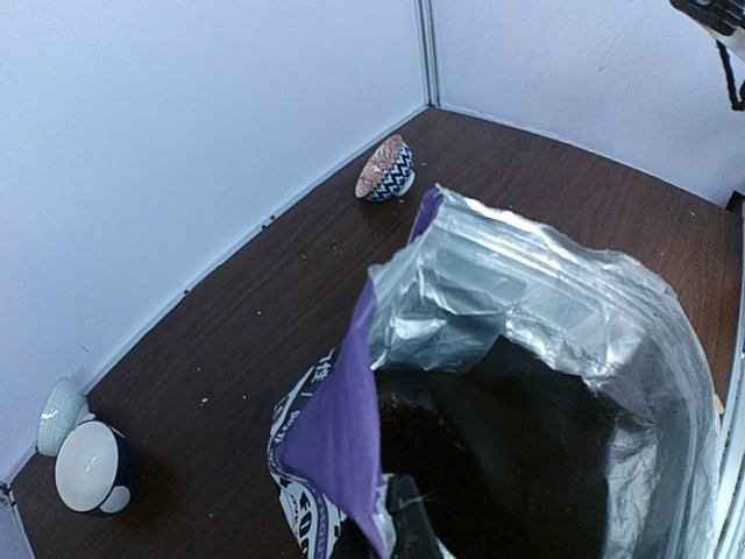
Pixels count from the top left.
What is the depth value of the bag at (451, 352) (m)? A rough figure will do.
0.19
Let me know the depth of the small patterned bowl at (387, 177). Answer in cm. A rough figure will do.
54
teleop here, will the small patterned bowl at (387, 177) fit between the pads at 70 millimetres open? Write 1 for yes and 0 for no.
0
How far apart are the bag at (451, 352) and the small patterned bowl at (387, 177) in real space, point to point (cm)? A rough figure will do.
41
